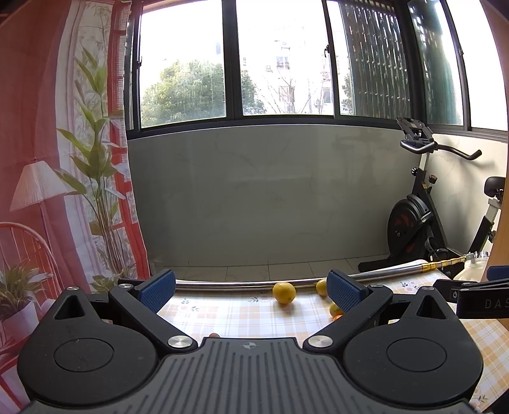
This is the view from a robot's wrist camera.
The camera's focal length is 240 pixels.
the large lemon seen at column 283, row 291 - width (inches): 2.3
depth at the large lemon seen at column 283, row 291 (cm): 56.4
